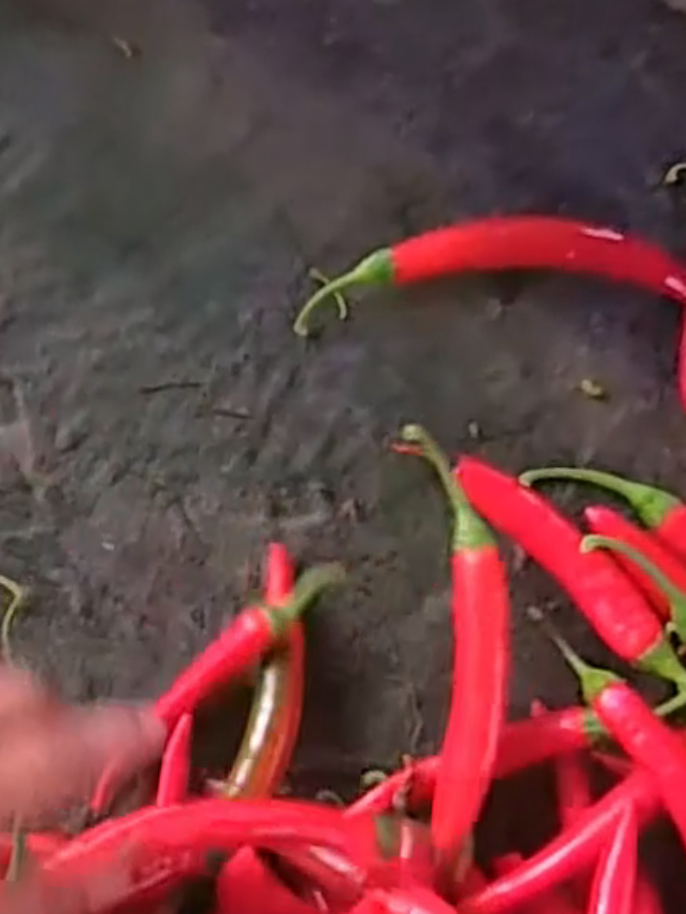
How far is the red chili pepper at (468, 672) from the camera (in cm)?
39.6
